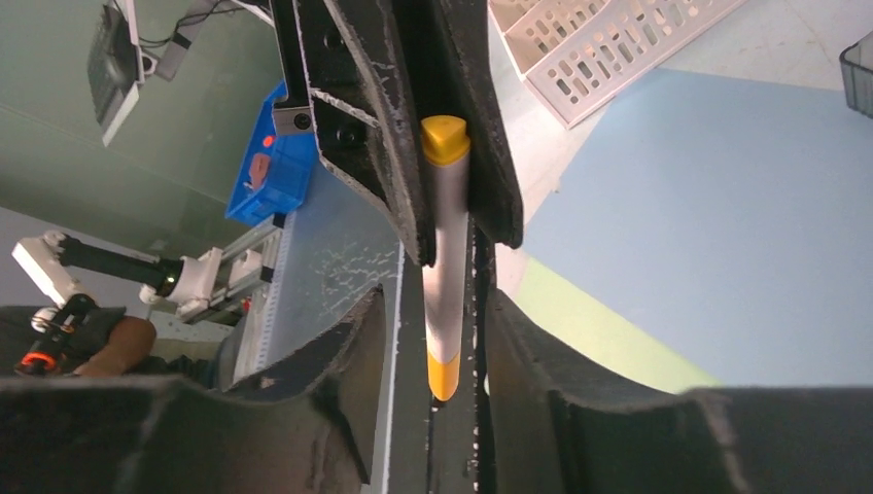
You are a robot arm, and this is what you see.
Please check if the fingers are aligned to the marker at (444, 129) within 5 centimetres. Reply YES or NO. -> NO
